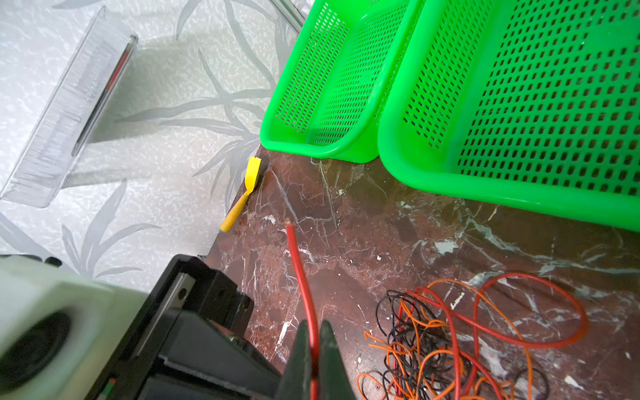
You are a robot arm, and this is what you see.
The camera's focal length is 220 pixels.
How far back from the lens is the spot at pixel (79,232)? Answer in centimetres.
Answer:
53.9 cm.
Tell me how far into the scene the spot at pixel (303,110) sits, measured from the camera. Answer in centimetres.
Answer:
47.3 cm.
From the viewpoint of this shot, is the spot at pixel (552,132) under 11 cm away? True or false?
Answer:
False.
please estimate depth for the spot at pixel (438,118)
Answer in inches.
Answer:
10.1 in.
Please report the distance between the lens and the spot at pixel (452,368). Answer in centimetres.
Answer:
20.6 cm.
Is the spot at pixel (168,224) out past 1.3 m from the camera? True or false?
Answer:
False.
